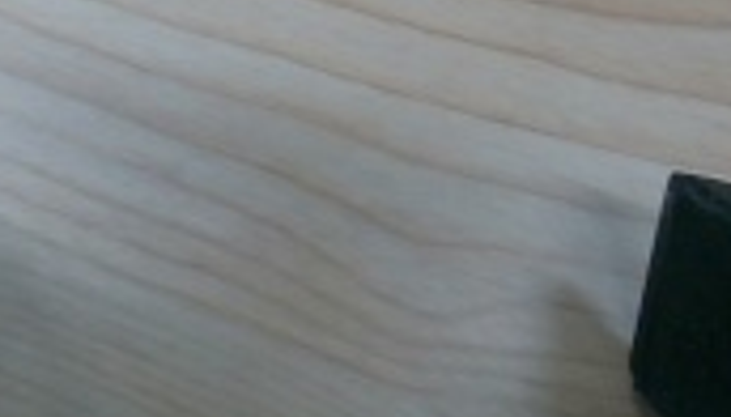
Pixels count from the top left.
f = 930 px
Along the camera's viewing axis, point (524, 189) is 119 mm out.
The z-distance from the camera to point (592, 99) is 127 mm.
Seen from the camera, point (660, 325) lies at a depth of 99 mm.
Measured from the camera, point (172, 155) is 112 mm away.
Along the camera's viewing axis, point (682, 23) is 135 mm out.
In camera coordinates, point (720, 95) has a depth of 130 mm.
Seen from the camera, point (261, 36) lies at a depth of 122 mm.
